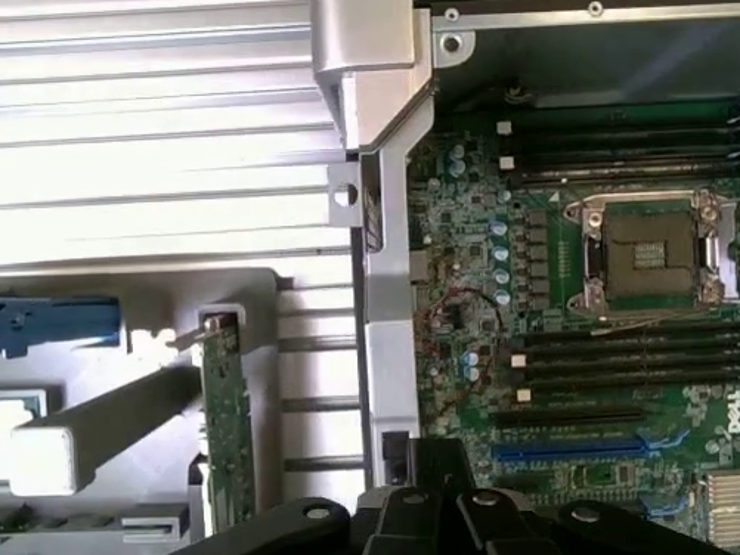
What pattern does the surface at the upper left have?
It has long parallel ridges or slats running from side to side.

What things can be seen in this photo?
There's a green circuit board in a metal case, a ridged pale surface, a grey tray holding a few parts, and a black gripper at the bottom edge.

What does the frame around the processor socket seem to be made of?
It seems to be made of shiny metal.

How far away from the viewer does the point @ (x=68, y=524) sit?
369 mm.

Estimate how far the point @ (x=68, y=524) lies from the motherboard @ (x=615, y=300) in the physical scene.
370 mm.

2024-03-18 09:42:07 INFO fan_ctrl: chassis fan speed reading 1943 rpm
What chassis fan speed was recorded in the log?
The log recorded a chassis fan speed of 1943 rpm.

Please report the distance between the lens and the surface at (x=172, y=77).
382 mm.

